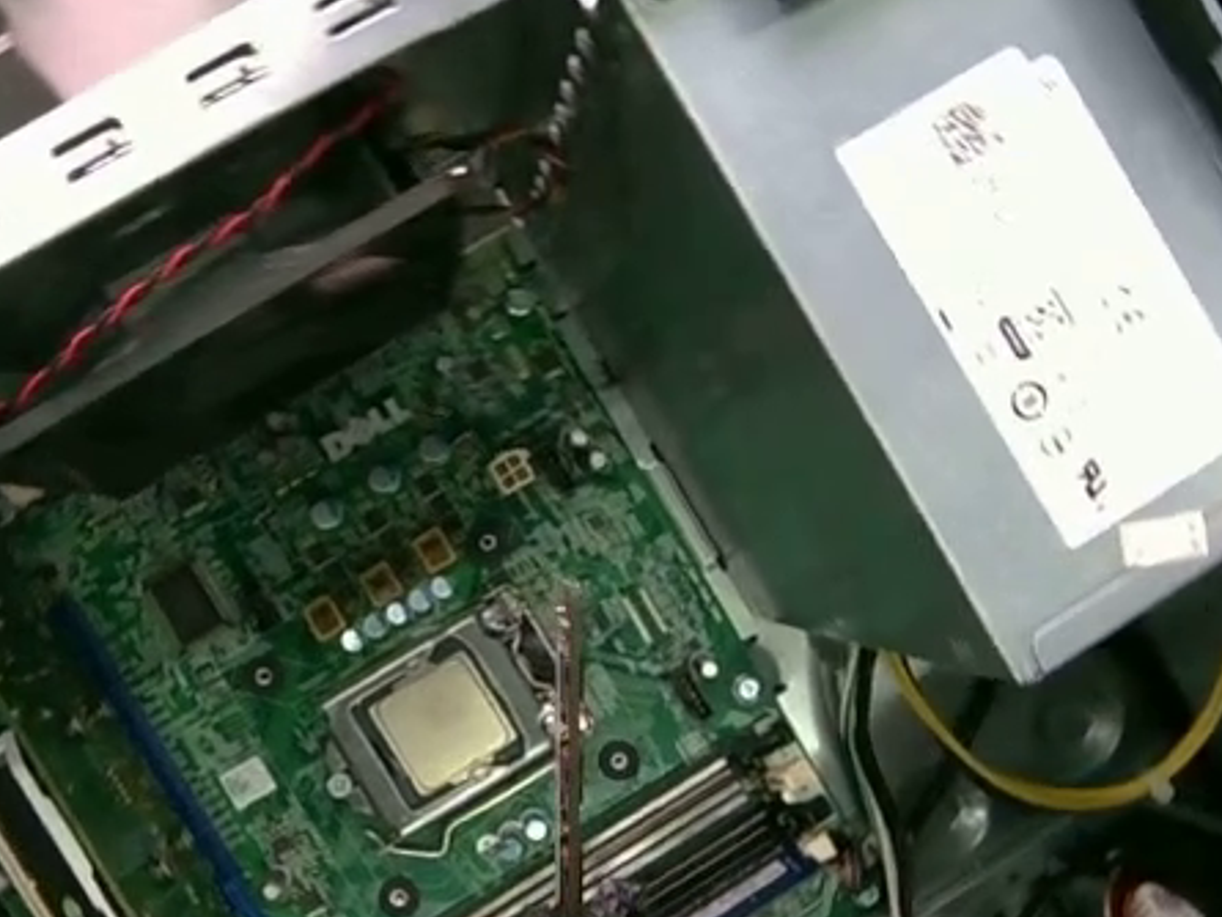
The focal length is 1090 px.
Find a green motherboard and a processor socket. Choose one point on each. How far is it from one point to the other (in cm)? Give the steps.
Green motherboard: at (256, 679), depth ≈ 31.4 cm
Processor socket: at (440, 726), depth ≈ 31.2 cm
Offset in the image plane ≈ 5.5 cm
Depth offset = 31.4 - 31.2 = 0.2 cm
Total distance = √(offset in the image plane² + depth offset²) = √(5.5² + 0.2²) = 5.5 cm
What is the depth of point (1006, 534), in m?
0.184
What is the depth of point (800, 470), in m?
0.227
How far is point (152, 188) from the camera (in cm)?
16.0
